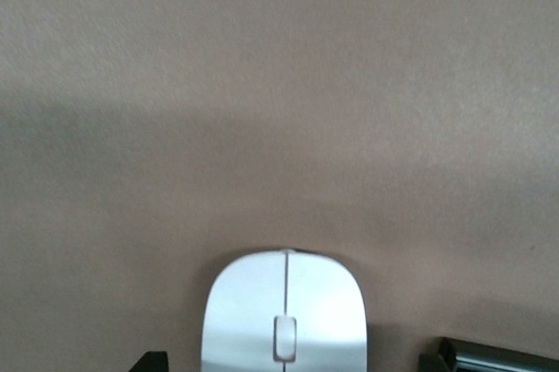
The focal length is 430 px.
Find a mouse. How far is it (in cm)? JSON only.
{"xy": [284, 348], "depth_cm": 14.0}
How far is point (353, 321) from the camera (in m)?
0.141
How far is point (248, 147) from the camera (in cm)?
14.7
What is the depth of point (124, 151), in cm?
14.5
